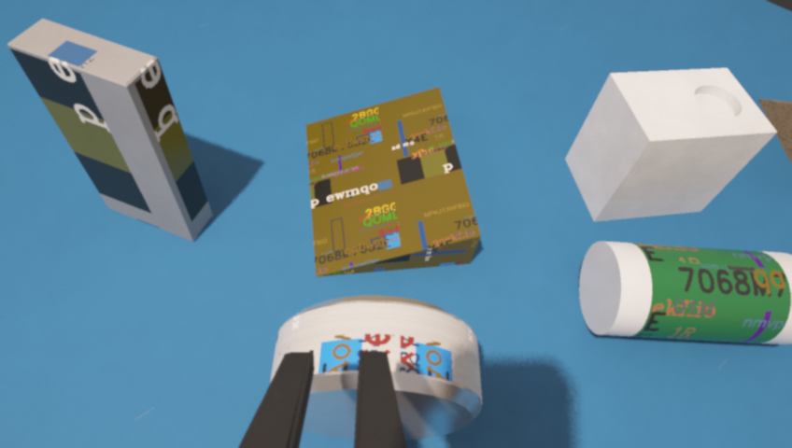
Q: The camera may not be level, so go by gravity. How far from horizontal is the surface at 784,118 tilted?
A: Approx. 90 degrees.
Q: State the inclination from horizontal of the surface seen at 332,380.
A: Approx. 50 degrees.
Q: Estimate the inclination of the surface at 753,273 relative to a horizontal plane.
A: Approx. 2 degrees.
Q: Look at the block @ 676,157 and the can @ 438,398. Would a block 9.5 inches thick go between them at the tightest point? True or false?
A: False.
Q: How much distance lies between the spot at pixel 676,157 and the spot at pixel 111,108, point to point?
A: Approx. 11.0 inches.
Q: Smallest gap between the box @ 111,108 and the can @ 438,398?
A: Approx. 3.7 inches.
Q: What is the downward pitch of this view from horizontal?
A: Approx. 55 degrees.
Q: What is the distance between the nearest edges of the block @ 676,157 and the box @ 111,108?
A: Approx. 9.1 inches.
